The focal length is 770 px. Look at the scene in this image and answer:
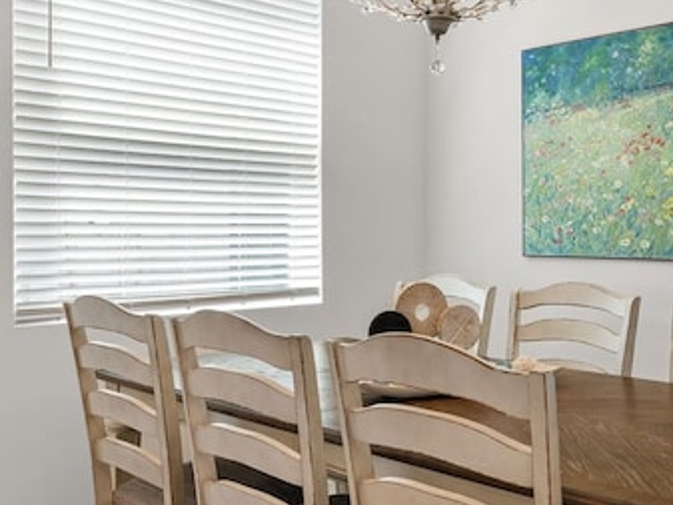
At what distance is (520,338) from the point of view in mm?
2580

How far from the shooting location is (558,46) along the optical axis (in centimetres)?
331

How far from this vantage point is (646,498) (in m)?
1.19

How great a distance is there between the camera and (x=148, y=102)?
9.95 ft

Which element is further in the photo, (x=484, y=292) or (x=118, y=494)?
(x=484, y=292)

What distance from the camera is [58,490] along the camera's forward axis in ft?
9.38

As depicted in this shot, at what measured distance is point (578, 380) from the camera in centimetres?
213

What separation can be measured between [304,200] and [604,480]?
242 centimetres

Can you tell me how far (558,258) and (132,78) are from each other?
75.2 inches

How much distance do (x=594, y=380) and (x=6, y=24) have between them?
7.25 feet

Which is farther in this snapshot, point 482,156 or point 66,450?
point 482,156

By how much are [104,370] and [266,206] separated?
146 cm

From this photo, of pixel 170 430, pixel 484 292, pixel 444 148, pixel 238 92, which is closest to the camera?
pixel 170 430

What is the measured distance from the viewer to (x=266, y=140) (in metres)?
3.39

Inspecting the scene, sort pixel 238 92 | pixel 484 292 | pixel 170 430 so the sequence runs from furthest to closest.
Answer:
pixel 238 92 → pixel 484 292 → pixel 170 430

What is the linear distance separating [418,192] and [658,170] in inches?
51.3

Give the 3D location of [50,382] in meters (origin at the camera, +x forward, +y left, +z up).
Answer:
(2.83, 0.98, -0.45)

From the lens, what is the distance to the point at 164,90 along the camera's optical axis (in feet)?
10.1

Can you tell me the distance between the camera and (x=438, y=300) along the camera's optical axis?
2.20 m

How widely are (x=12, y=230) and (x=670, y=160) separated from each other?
7.89 feet

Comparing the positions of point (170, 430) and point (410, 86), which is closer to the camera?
point (170, 430)

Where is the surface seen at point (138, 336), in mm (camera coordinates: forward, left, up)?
(1913, 466, -199)

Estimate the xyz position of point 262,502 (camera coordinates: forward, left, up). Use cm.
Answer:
(170, 15, -53)
